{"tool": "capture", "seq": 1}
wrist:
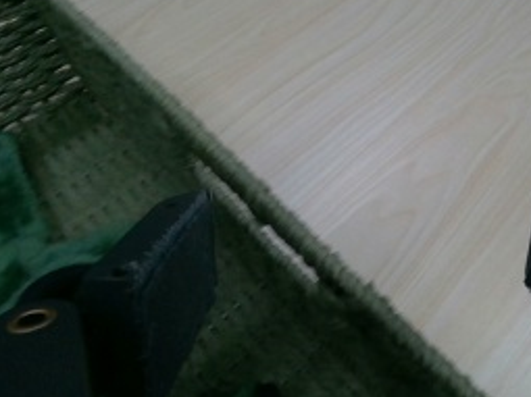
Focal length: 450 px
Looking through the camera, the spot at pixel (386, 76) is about 13.2 in away.
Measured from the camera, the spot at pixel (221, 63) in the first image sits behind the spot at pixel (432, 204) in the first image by 2.8 in.
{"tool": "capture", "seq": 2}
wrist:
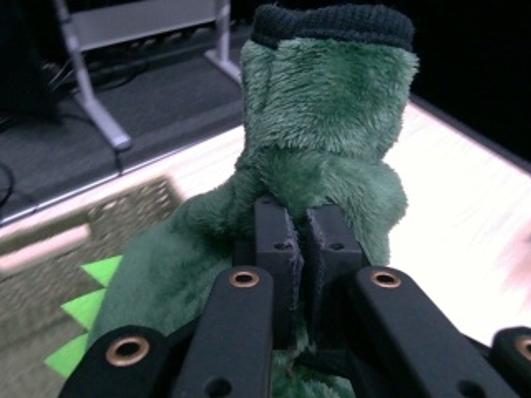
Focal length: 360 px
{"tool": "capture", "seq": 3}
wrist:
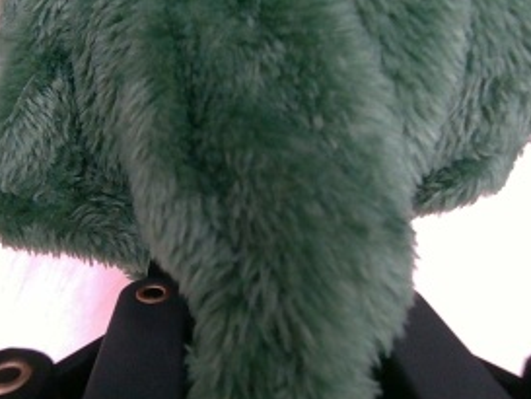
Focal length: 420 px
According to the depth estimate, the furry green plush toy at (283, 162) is 2.7 in from the camera.
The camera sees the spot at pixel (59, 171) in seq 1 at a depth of 11.9 in.
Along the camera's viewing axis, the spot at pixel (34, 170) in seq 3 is 3.3 in out.
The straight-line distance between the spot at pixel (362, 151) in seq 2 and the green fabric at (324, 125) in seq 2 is 0.6 in.
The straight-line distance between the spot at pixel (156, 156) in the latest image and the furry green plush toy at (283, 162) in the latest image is 0.9 in.
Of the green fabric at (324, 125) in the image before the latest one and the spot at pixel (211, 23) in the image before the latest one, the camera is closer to the green fabric at (324, 125) in the image before the latest one.
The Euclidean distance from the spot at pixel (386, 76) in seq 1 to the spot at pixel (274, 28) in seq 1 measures 4.0 in.
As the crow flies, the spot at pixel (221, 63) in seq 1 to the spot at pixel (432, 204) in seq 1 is 7.5 in.
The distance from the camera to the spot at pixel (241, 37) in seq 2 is 90.1 in.
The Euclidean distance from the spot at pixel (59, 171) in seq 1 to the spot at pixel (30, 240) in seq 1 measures 2.9 in.
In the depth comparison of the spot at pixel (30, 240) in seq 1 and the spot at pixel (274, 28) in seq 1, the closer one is the spot at pixel (30, 240) in seq 1.
